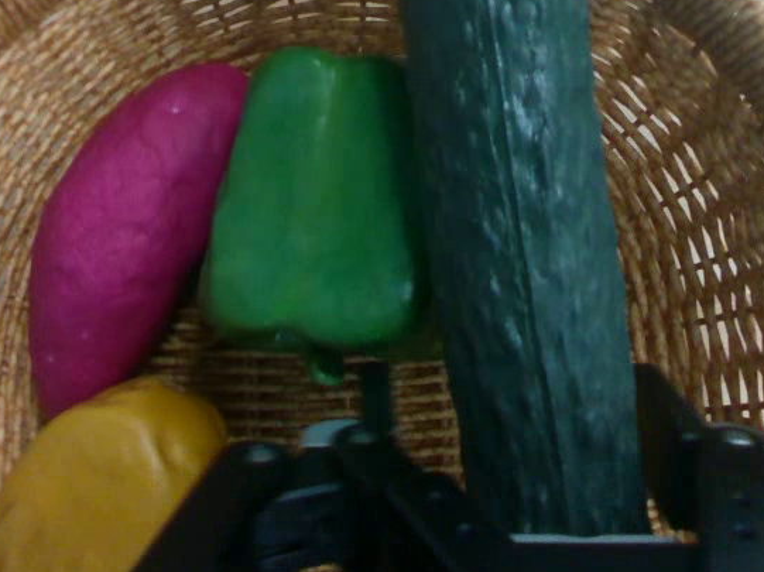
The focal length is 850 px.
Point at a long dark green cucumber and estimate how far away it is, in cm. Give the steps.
Pixel: (523, 194)
Opposite edges: (426, 233), (611, 211)
Size in pixels = √((611 - 426)² + (233 - 211)²) = 186 px
Physical size ≈ 3.8 cm
Depth = focal length × physical size / size in pixels = 850 × 3.8 / 186 = 17.4 cm
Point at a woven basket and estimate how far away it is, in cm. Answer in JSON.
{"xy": [703, 194], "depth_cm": 22.0}
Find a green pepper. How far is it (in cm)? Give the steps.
Pixel: (317, 209)
Opposite edges: (299, 349), (363, 57)
Size in pixels = √((363 - 299)² + (349 - 57)²) = 299 px
Physical size ≈ 7.5 cm
Depth = focal length × physical size / size in pixels = 850 × 7.5 / 299 = 21.3 cm
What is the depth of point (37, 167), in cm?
26.5
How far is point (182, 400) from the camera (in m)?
0.23
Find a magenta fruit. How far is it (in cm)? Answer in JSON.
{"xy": [126, 236], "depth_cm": 23.9}
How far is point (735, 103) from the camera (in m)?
0.20
